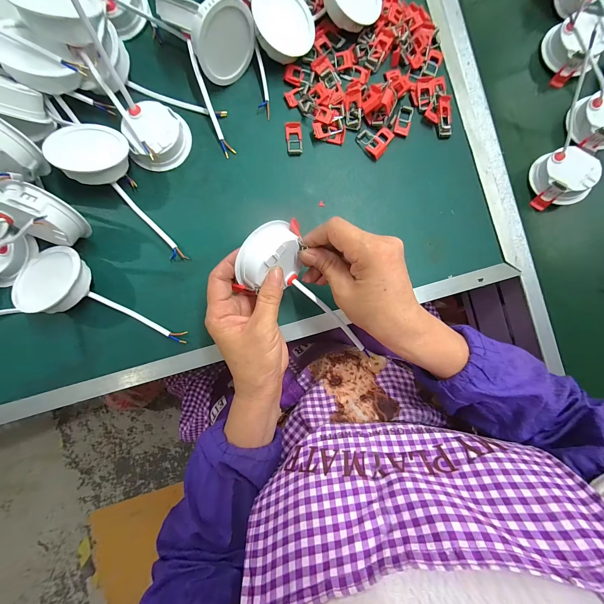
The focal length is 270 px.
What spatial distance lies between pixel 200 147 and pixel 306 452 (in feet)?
1.124

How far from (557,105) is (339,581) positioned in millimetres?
587

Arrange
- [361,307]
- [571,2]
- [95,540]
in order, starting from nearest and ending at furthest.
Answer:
[361,307]
[571,2]
[95,540]

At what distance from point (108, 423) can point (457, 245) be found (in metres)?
1.265

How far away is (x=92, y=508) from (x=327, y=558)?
1.300 meters

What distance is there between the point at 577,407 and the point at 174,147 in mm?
467

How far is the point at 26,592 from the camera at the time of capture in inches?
38.57

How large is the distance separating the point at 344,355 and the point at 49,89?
42.7 centimetres

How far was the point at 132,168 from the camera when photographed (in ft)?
0.997

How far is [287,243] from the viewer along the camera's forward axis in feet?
0.758

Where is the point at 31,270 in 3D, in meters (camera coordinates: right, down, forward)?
(-0.279, -0.033, 0.277)

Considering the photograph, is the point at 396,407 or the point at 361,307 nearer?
the point at 361,307

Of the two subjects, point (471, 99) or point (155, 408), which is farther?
point (155, 408)

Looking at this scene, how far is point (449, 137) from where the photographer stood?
333 millimetres

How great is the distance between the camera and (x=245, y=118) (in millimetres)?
318

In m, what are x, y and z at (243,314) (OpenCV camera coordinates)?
(-0.056, 0.012, 0.257)

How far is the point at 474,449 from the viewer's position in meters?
0.206

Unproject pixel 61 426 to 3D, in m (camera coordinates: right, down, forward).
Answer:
(-0.895, 0.465, 1.002)

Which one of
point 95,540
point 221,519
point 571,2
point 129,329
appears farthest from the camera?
point 95,540

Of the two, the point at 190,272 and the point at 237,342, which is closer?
the point at 237,342

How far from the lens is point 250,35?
0.952 ft

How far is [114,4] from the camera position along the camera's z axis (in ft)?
0.925

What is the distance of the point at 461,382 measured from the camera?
0.755 ft
